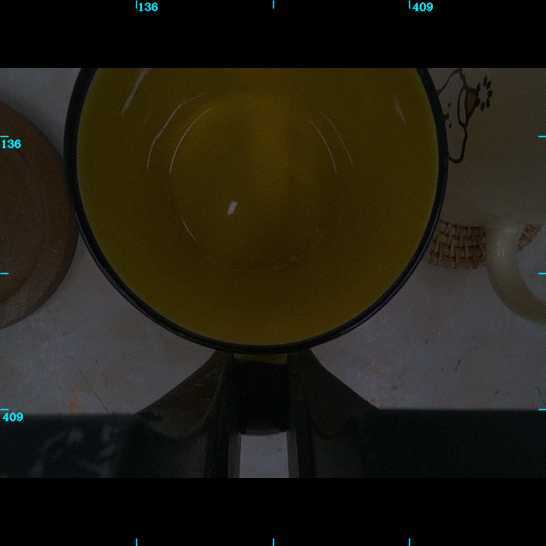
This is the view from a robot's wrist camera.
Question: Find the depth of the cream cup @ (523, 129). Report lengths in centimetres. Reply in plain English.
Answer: Measured from the camera, the cream cup @ (523, 129) is 10.7 cm away.

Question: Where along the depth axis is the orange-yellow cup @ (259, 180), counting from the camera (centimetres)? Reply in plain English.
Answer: From the viewpoint of this photo, the orange-yellow cup @ (259, 180) is 12.8 cm away.

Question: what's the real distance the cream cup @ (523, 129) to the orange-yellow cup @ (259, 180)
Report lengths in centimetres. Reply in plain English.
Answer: The distance separating the cream cup @ (523, 129) and the orange-yellow cup @ (259, 180) is roughly 7.5 cm.

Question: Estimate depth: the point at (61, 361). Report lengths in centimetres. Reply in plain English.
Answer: The point at (61, 361) is at a depth of 18.7 cm.

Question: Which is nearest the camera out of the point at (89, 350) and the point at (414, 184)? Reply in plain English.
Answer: Comparing the point at (89, 350) with the point at (414, 184), the nearer to the camera is the point at (414, 184).

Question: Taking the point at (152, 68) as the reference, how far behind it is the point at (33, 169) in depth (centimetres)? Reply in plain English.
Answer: The distance from the camera to the point at (33, 169) exceeds that to the point at (152, 68) by 7.2 cm.

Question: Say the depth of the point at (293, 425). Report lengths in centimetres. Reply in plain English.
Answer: In this image, the depth of the point at (293, 425) is roughly 8.7 cm.

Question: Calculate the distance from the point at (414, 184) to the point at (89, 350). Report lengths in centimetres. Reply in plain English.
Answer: Measured in 3D, the distance from the point at (414, 184) to the point at (89, 350) is 16.1 cm.

